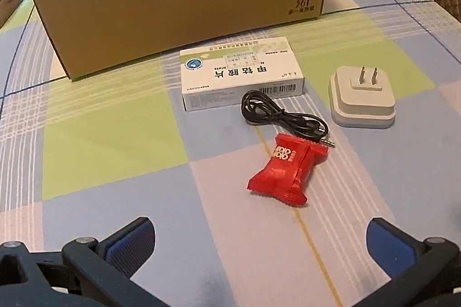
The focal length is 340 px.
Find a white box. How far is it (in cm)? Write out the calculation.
Position in the image: (216, 75)
Opposite edges: (181, 81), (298, 64)
Apparent size = √((298 - 181)² + (81 - 64)²) = 118 px
Physical size ≈ 11.9 cm
Depth = focal length × physical size / apparent size = 340 × 11.9 / 118 = 34.3 cm
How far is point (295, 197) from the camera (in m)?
0.262
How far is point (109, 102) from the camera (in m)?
0.336
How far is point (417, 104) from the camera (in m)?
0.345
